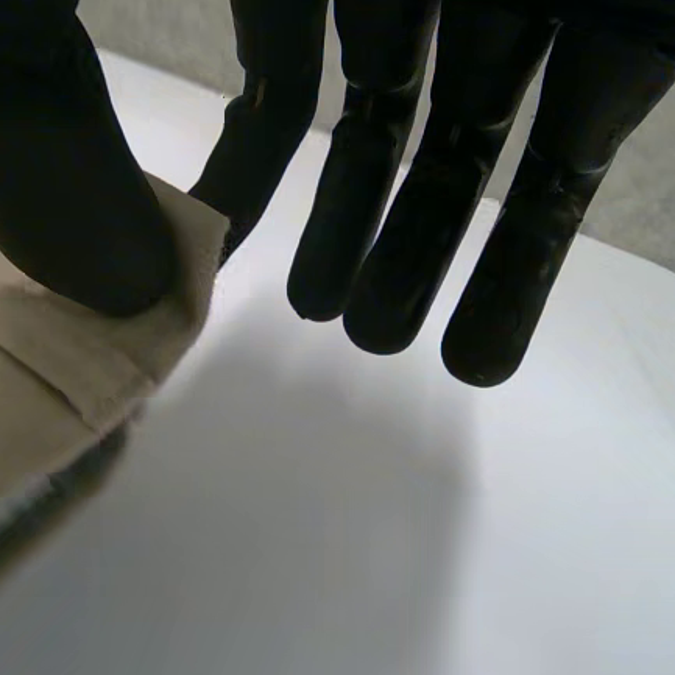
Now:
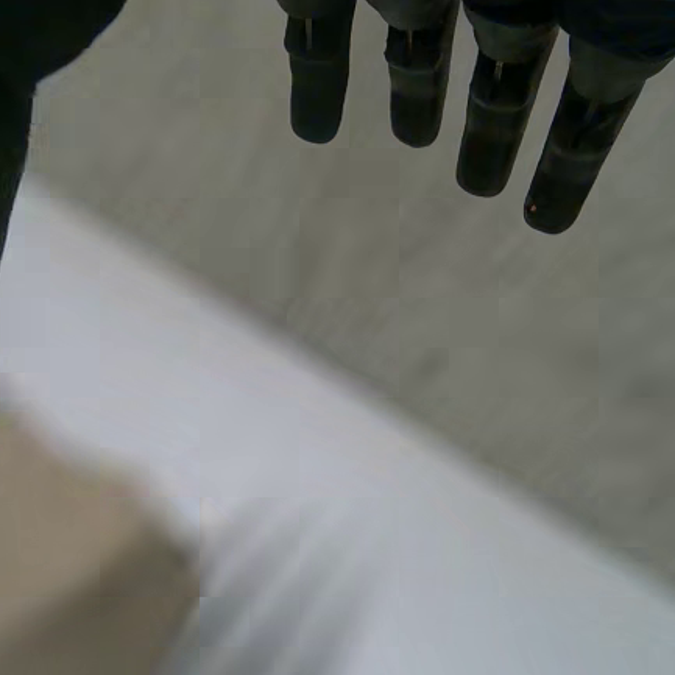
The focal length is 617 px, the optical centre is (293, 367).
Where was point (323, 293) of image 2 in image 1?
out of view
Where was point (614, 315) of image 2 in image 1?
out of view
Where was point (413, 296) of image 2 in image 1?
out of view
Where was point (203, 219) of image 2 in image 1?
out of view
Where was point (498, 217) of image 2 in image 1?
out of view
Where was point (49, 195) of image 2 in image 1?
out of view
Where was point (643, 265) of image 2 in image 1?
out of view
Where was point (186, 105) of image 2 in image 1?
out of view
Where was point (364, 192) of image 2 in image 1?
out of view
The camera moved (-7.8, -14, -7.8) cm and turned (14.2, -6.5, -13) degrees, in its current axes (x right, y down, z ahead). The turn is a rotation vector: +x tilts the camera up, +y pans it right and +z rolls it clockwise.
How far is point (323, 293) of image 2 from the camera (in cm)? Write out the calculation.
In image 1: out of view, so can't triangulate
Estimated depth ≈ 68.9 cm
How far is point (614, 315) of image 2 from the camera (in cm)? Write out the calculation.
In image 1: out of view, so can't triangulate
Estimated depth ≈ 57.8 cm
